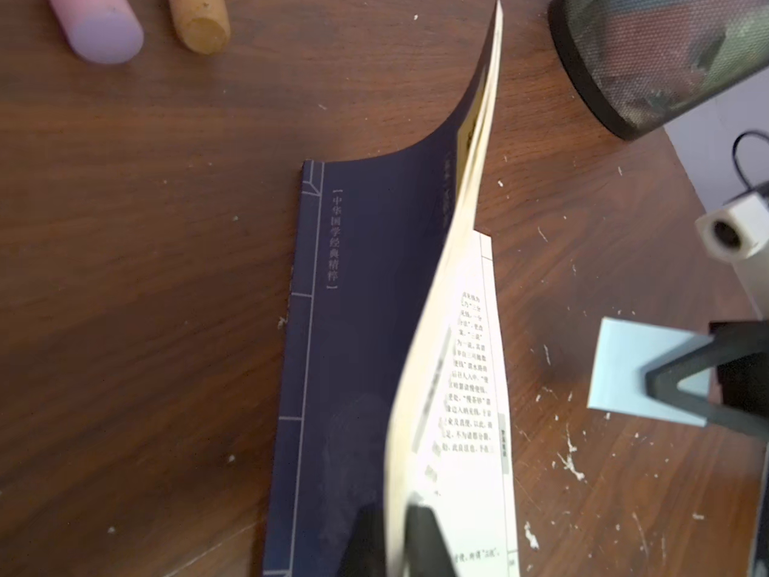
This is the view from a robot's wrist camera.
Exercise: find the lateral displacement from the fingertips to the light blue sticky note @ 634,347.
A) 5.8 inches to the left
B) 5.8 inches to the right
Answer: B)
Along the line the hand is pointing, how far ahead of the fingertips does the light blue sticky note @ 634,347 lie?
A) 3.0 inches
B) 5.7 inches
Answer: B)
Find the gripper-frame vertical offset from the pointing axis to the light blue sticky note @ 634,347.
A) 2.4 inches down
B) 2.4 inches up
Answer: A)
